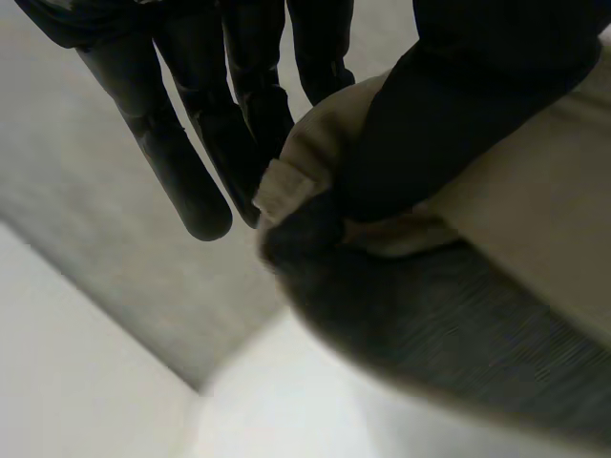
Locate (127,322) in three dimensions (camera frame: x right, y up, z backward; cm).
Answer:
(-30.3, -15.3, -63.2)

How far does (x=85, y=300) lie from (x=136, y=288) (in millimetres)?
79

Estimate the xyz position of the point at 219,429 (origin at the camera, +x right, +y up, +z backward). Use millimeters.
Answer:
(-121, -274, -516)

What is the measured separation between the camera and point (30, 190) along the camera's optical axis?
0.57 m

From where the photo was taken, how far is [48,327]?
1.718 ft

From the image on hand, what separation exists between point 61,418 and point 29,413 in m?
0.04

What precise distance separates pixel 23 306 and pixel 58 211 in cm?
15.2

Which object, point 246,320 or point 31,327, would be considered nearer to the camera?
point 31,327

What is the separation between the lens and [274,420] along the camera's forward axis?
45.1 cm

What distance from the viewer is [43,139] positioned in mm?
558

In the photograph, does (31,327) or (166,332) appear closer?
(31,327)

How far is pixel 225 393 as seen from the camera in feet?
1.89

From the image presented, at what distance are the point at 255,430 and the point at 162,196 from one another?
1.223 feet

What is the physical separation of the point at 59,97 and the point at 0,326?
1.083 ft

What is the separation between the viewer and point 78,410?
481 millimetres

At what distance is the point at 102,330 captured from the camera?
1.950 ft

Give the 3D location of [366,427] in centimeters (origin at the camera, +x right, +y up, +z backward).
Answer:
(5.6, -18.5, -35.2)

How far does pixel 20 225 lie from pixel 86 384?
26.9 cm

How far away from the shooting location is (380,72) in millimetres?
610

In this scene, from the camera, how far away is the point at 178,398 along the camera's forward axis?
0.62 m

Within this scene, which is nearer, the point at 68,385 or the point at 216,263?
the point at 68,385
